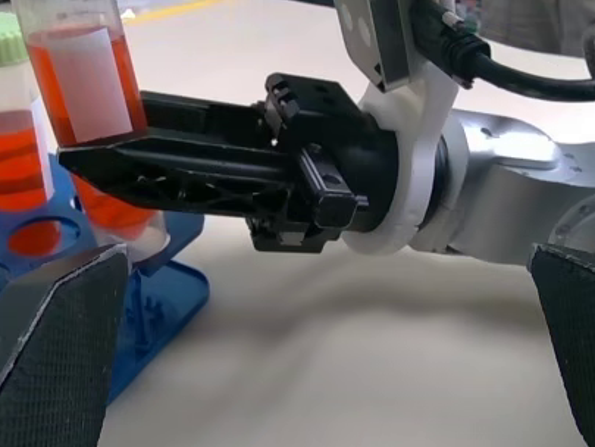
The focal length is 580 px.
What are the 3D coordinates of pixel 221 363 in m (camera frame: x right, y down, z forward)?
(-0.031, 0.057, 0.235)

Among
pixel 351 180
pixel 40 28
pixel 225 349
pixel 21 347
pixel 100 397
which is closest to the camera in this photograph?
pixel 21 347

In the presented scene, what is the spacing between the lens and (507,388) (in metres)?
0.23

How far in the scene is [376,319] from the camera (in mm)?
262

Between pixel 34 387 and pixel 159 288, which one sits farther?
pixel 159 288

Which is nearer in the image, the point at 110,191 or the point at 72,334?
the point at 72,334

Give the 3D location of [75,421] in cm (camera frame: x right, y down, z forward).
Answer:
(-2.9, 2.6, 7.6)

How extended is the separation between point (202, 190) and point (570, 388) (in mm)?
130

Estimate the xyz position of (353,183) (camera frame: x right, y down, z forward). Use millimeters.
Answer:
(19, -14, 203)

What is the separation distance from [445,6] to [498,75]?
0.113 feet

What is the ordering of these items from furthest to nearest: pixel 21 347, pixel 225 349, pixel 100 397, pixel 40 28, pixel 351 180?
1. pixel 225 349
2. pixel 351 180
3. pixel 40 28
4. pixel 100 397
5. pixel 21 347

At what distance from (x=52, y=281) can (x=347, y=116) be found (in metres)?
0.14

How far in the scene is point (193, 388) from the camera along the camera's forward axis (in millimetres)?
223

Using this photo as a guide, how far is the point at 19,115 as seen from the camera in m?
0.22

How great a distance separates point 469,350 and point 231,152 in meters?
0.14

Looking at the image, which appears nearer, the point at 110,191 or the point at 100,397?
the point at 100,397

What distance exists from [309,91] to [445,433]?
13.4 centimetres

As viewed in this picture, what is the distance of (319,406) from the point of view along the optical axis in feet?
0.73

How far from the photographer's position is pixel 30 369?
0.212ft

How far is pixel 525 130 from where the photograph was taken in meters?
0.24

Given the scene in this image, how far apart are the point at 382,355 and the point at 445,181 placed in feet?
0.25

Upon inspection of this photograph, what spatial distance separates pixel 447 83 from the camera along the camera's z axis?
19.2 cm

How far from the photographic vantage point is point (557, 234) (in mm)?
235
